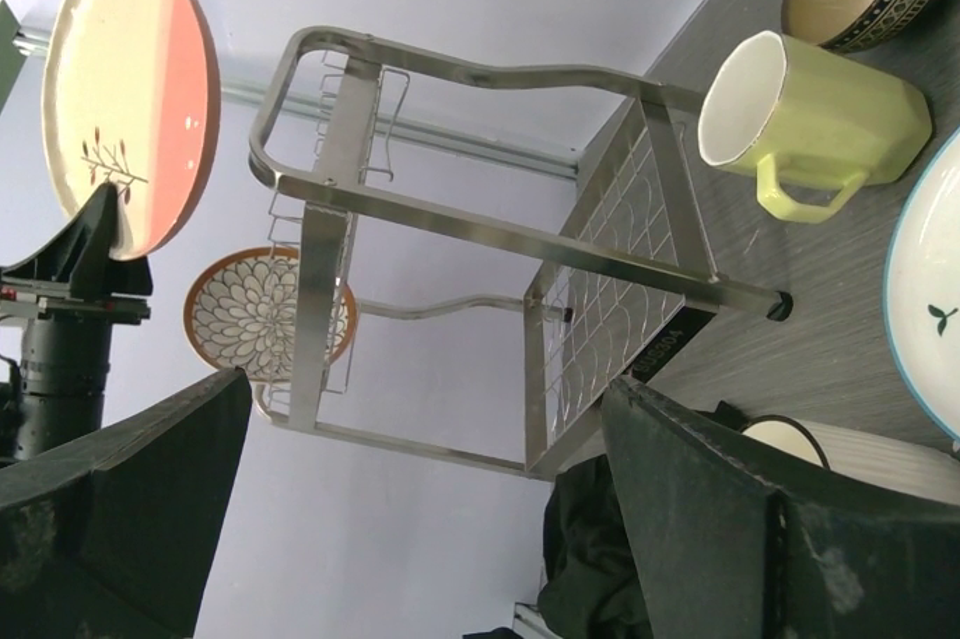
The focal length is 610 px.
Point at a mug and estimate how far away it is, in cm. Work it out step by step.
Position in the image: (815, 122)
Opposite edges: (779, 218), (840, 56)
Span in the image = sqrt((840 - 779)**2 + (218 - 56)**2) = 173 px
Actual span ~ 9.9 cm
Depth = focal length * actual span / span in the image = 610 * 9.9 / 173 = 34.9 cm
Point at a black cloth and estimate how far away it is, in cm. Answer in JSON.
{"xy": [592, 597], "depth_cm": 45.7}
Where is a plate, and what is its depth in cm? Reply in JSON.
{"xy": [959, 288], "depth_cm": 31.8}
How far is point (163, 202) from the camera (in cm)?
39.2
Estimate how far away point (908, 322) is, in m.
0.34
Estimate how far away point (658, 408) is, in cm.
11.4
